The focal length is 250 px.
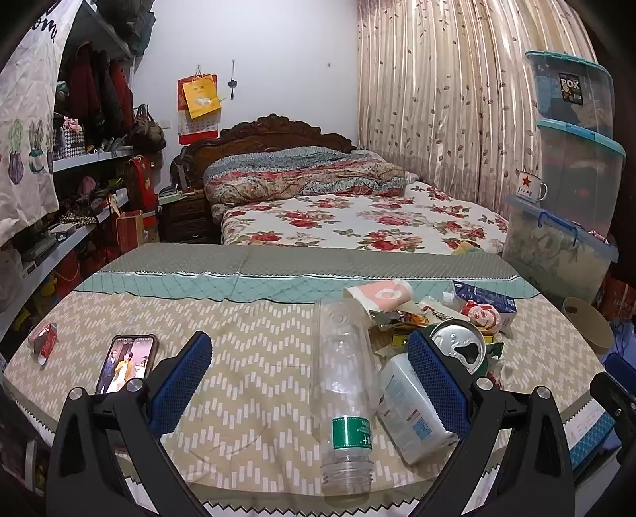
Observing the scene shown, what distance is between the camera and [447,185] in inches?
62.12

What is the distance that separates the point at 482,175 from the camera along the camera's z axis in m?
1.248

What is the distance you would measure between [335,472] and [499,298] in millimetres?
348

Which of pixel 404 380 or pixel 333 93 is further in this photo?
pixel 333 93

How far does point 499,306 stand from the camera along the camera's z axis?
295 mm

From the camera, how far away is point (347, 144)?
94.98 inches

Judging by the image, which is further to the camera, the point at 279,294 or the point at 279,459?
the point at 279,294

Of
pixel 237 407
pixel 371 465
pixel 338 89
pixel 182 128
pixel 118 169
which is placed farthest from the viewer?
pixel 338 89

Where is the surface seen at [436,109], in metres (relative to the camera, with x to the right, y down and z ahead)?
(0.878, -1.107, 1.411)

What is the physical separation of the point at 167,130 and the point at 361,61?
2.082m

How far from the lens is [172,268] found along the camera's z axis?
0.452 metres

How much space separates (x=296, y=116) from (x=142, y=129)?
1448 millimetres

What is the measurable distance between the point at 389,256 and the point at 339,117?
2275 millimetres

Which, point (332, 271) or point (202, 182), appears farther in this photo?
point (202, 182)

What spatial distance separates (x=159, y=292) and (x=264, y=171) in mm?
1524

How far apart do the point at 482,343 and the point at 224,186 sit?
1.438 meters

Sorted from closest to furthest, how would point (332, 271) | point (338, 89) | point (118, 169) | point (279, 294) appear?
point (279, 294), point (332, 271), point (118, 169), point (338, 89)

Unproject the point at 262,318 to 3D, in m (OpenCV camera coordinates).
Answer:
(-0.079, 0.085, 0.337)

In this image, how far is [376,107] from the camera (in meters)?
2.026

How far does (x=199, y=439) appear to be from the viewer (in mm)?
163

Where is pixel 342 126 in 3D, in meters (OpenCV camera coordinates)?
(0.263, -1.410, 2.334)

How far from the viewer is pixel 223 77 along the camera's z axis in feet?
5.524

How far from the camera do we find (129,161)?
4.399 ft
